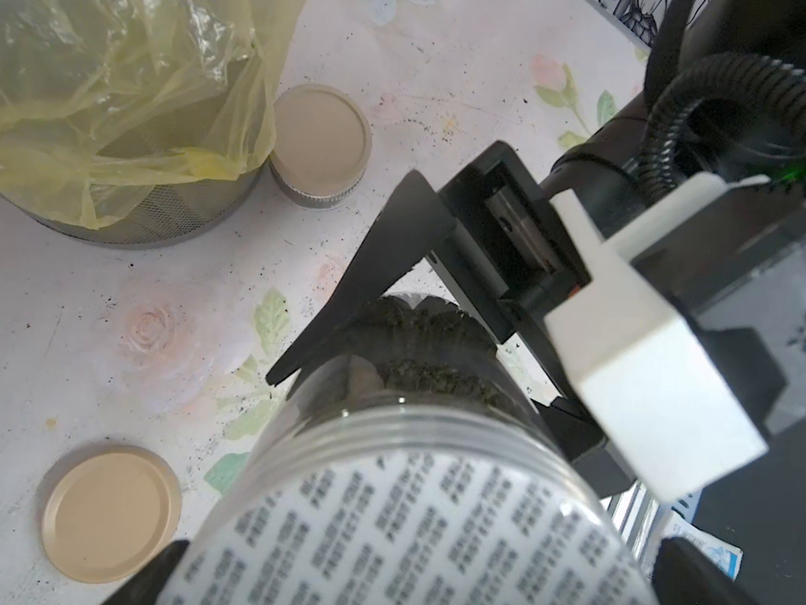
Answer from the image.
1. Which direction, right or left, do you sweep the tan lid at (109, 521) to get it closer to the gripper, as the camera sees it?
Right.
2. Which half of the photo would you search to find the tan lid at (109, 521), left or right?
Left.
